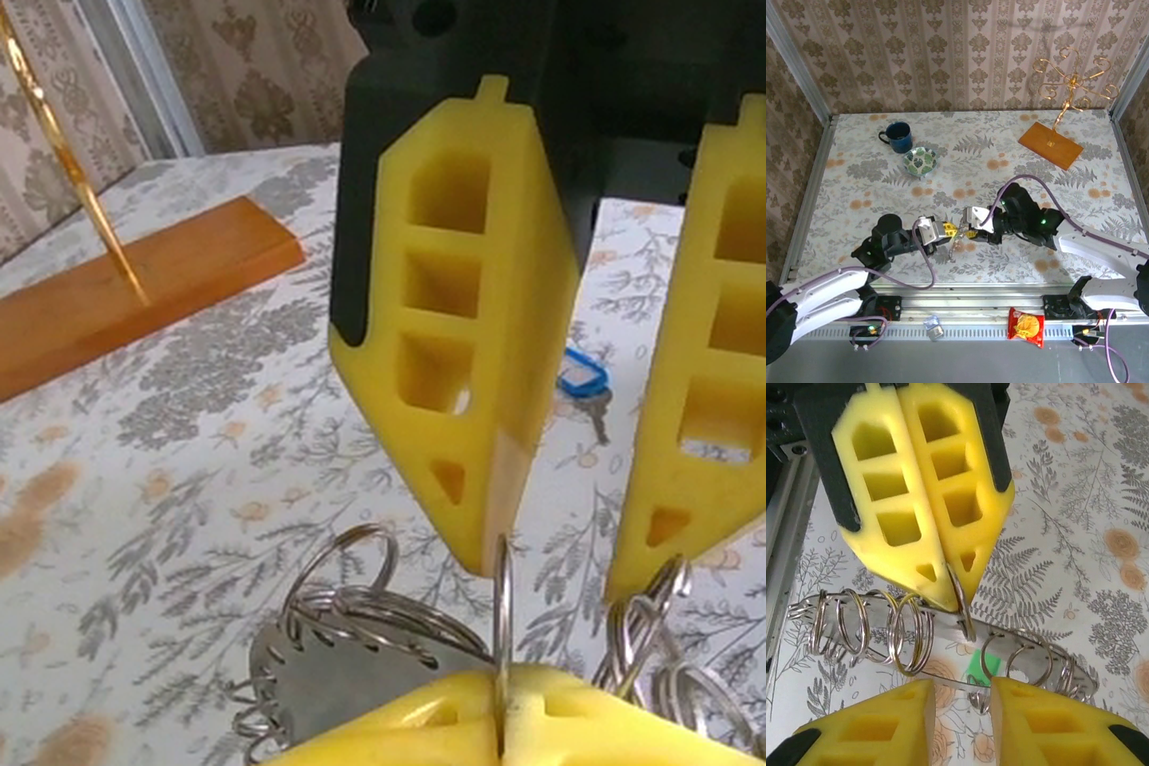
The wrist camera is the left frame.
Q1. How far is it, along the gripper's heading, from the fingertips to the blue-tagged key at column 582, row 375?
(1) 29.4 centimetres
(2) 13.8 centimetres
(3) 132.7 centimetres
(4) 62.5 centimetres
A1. (1)

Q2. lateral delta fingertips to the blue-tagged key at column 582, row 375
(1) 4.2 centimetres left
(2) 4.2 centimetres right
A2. (2)

